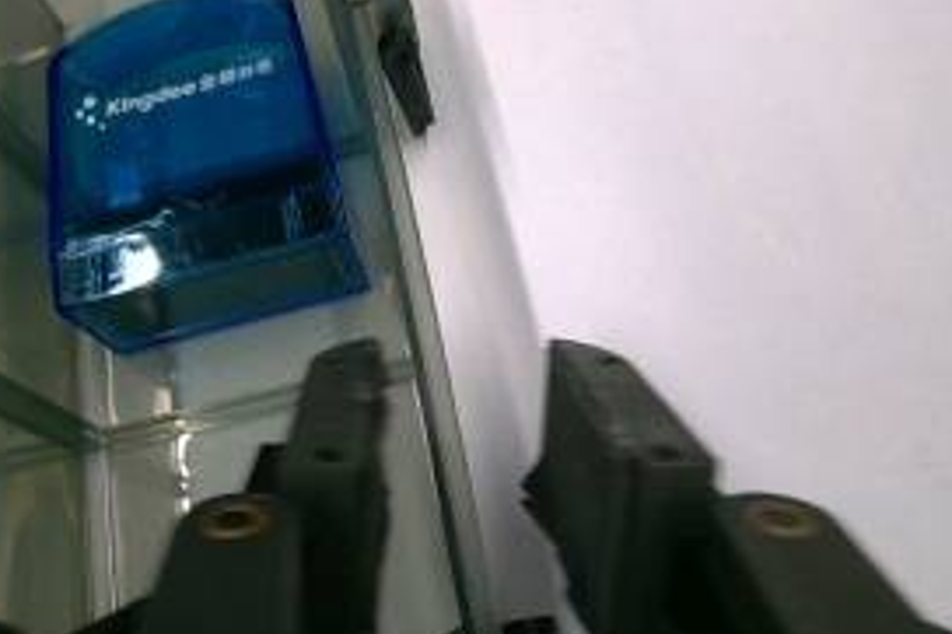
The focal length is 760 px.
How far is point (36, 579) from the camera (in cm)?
11.3
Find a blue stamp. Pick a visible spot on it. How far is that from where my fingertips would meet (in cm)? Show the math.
Where the fingertips would meet: at (480, 419), depth ≈ 11.2 cm
Blue stamp: at (201, 166), depth ≈ 12.7 cm
Ahead = object depth - fingertip depth = 12.7 - 11.2 = 1.5 cm
Right of the fingertips ≈ -4.5 cm
Down from the fingertips ≈ -4.2 cm
Distance = sqrt(ahead^2 + right^2 + down^2) = sqrt(1.5^2 + (-4.5)^2 + (-4.2)^2) = 6.3 cm
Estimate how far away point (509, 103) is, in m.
0.15
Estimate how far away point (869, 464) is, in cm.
12.0
